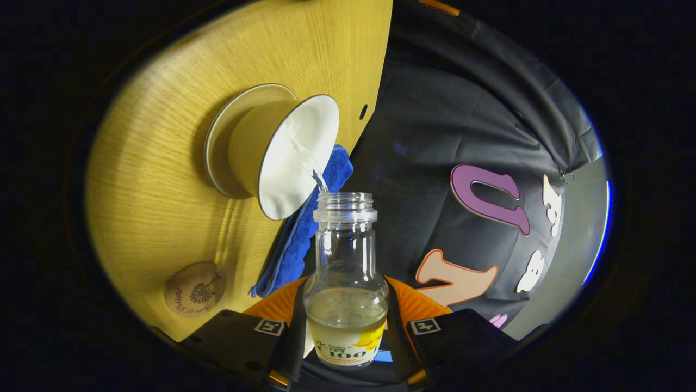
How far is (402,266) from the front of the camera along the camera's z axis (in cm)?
56.5

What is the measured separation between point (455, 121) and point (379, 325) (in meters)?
0.747

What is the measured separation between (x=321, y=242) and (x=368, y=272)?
0.128 feet

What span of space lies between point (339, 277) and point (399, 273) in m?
0.564

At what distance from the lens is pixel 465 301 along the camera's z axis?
1.485 feet

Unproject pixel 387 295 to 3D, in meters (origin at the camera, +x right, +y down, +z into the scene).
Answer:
(0.027, 0.073, 0.099)

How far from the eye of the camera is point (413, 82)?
0.503 m

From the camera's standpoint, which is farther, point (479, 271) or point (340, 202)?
point (479, 271)

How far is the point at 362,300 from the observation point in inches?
3.57

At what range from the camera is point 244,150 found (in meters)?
0.077

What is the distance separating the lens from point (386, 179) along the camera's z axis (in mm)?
582

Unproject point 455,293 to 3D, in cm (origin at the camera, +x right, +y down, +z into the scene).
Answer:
(40.5, 39.5, 47.1)

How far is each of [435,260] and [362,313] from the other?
0.544m

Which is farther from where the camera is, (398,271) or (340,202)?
(398,271)

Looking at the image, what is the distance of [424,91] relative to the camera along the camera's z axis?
495 mm

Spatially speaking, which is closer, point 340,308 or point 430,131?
point 340,308

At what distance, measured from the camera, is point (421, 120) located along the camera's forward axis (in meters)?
0.527

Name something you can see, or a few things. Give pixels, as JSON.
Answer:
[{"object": "wooden table", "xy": [157, 163]}, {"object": "water bottle", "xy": [346, 282]}, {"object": "round coaster", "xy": [196, 289]}, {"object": "blue cloth", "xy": [304, 228]}]
